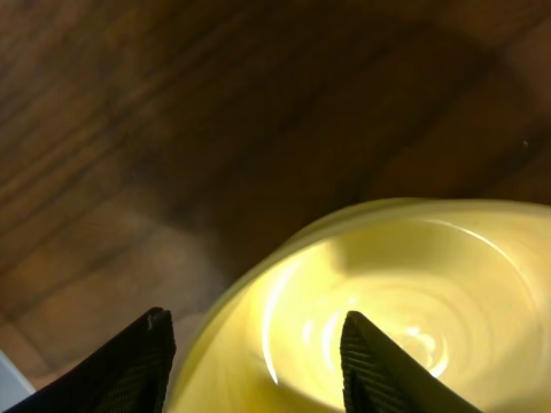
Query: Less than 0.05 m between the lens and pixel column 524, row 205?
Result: No
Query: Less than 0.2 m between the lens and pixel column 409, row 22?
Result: Yes
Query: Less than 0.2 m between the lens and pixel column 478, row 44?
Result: Yes
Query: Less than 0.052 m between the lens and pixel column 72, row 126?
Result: No
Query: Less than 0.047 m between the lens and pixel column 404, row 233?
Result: No
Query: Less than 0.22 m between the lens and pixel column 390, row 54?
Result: Yes
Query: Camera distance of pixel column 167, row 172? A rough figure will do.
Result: 0.11 m
